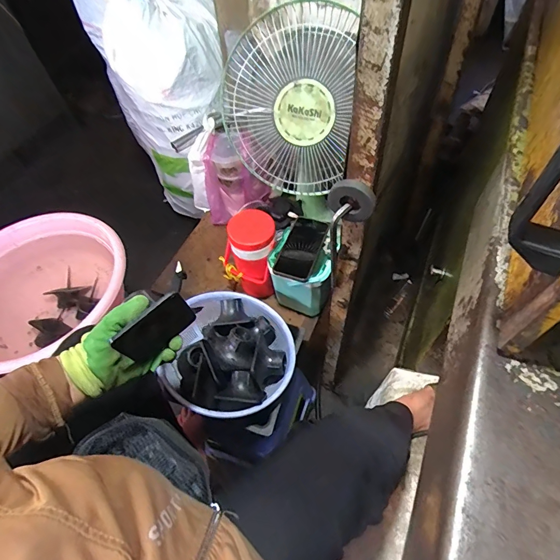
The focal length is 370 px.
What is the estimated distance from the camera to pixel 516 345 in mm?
382

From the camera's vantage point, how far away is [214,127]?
3.283 ft

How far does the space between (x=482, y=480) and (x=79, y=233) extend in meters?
1.062

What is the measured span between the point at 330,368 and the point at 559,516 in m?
0.763

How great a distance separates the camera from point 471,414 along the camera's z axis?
0.380 meters

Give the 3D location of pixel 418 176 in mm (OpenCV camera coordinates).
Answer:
(446, -333, 1205)

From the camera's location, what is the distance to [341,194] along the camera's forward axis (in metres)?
0.534

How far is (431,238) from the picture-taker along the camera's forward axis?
1.451 m

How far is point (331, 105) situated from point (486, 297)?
438mm

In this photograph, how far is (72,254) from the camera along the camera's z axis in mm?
1013

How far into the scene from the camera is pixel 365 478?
417mm

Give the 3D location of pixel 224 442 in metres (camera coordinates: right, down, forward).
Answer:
(-0.149, 0.434, 1.003)

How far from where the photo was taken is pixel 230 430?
0.999 m

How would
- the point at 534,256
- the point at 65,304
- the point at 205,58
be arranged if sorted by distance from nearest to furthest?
the point at 534,256
the point at 65,304
the point at 205,58

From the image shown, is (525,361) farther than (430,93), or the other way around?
(430,93)

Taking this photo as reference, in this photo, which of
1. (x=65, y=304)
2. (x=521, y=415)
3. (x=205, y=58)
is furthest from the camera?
(x=205, y=58)

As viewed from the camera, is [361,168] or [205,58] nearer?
[361,168]

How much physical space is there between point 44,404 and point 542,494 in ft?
1.645

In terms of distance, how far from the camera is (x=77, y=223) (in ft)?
3.350

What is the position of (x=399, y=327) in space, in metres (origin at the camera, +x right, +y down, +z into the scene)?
(0.441, 0.176, 1.390)

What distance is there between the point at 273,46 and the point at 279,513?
73.5 centimetres

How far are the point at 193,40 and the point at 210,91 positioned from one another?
0.476 ft

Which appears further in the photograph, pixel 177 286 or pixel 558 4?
pixel 558 4
